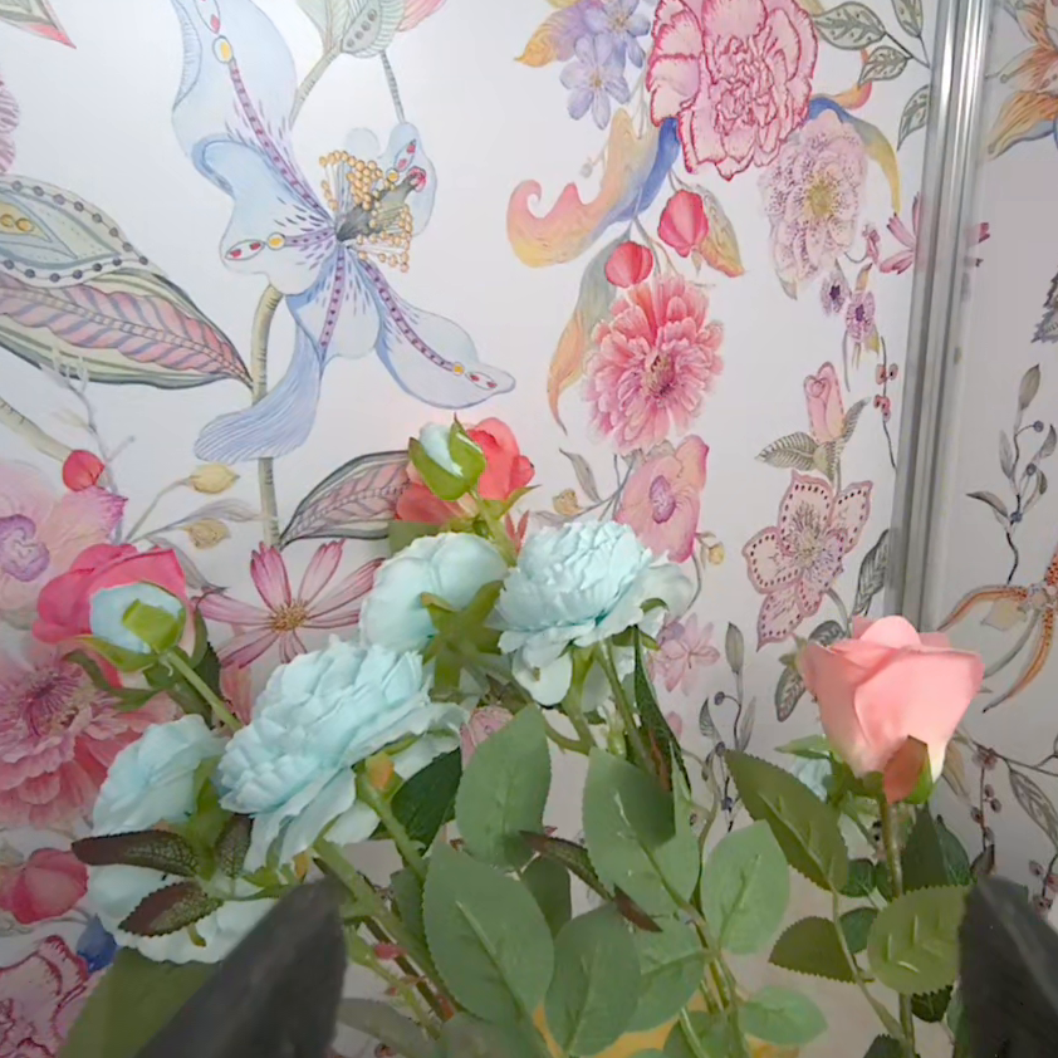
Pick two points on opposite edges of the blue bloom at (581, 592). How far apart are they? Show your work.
True size ≈ 6.3 cm
Endpoints: (501, 649), (645, 548)
Apparent size = √((645 - 501)² + (649 - 548)²) = 176 px
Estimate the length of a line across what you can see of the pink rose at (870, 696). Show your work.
True size ≈ 5.7 cm
Endpoints: (800, 662), (952, 736)
Apparent size = √((952 - 800)² + (736 - 662)²) = 169 px
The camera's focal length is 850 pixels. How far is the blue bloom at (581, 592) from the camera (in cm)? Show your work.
Distance from the camera = focal length · true size / apparent size = 850 · 6.3 / 176 = 30.4 cm
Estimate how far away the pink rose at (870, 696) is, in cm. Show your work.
Distance from the camera = focal length · true size / apparent size = 850 · 5.7 / 169 = 28.7 cm
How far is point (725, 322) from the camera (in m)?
0.666
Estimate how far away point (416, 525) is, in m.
0.513
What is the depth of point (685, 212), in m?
0.623
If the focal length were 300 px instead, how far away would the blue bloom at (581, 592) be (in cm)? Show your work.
Distance from the camera = focal length · true size / apparent size = 300 · 6.3 / 176 = 10.7 cm
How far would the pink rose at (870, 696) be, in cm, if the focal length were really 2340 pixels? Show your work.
Distance from the camera = focal length · true size / apparent size = 2340 · 5.7 / 169 = 78.9 cm
